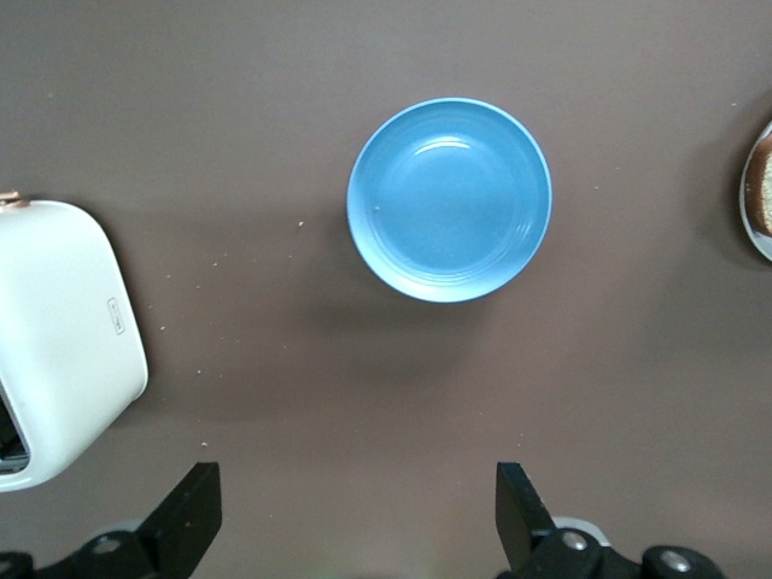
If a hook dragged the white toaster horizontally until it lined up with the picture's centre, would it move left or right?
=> Right
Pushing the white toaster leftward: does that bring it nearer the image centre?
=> No
